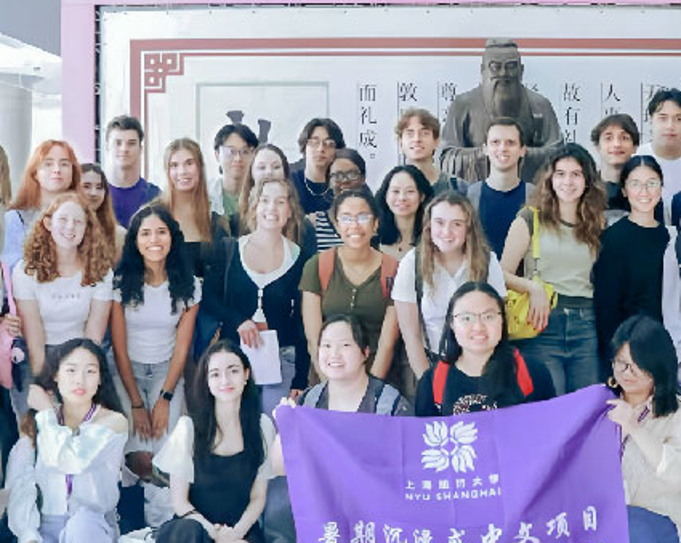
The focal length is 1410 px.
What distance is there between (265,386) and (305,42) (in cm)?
249

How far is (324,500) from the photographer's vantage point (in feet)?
14.8

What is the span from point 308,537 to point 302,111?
3191mm

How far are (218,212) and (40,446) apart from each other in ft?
4.43

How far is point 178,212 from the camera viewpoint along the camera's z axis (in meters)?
5.38

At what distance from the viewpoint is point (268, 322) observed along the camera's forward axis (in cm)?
526

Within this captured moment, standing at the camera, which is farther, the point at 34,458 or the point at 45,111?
the point at 45,111

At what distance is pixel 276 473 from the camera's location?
4.65m

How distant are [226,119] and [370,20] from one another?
0.89 meters

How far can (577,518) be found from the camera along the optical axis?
14.5 ft

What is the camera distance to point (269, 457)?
4.64m

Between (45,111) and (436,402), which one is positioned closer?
(436,402)

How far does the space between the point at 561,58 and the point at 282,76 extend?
1.42 m

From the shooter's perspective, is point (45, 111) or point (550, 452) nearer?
point (550, 452)

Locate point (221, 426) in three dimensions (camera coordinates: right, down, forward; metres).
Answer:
(-0.38, 0.50, 4.57)

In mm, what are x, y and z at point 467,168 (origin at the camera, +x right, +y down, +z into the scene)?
(604, -486, 6690)

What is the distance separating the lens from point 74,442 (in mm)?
4580

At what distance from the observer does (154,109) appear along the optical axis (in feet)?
24.0

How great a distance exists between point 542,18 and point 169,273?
2.92 metres

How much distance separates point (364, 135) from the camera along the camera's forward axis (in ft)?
23.6

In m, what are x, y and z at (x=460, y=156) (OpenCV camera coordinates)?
(0.58, -0.55, 6.76)
